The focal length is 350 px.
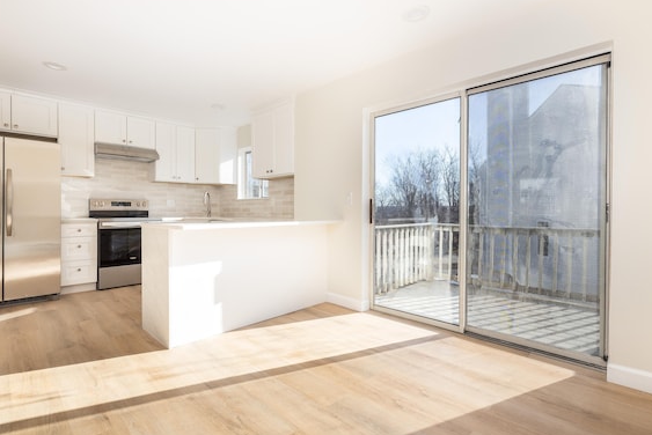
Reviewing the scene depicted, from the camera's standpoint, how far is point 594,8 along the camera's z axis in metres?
2.20

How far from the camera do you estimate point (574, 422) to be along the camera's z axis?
1699 millimetres

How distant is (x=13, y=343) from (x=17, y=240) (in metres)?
1.56

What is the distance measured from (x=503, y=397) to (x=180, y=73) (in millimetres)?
3804

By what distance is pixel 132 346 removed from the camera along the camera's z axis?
2539 millimetres

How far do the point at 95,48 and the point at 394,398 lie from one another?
354 centimetres

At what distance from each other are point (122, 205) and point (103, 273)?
1.06m

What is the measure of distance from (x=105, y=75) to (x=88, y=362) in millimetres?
2806

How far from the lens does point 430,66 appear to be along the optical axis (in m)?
2.98

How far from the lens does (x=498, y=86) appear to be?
2.72 m

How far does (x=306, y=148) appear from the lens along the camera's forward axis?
4.06 m

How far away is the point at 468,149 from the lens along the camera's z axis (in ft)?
9.50

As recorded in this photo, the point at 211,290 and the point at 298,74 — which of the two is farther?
the point at 298,74

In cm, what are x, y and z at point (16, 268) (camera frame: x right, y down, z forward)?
(-333, 56, 361)

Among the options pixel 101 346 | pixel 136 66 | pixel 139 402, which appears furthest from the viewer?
pixel 136 66

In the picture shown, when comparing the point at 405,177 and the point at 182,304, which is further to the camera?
the point at 405,177

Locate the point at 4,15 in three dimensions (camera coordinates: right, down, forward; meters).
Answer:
(-2.31, -1.45, 2.44)

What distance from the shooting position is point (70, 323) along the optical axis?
10.1 ft

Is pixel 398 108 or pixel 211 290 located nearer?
pixel 211 290

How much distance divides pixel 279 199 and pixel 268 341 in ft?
8.23

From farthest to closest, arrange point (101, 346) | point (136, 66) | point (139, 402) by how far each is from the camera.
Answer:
point (136, 66) > point (101, 346) > point (139, 402)

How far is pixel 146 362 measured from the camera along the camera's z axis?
89.4 inches

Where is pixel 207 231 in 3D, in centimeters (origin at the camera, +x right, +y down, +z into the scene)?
(-95, 12, 276)
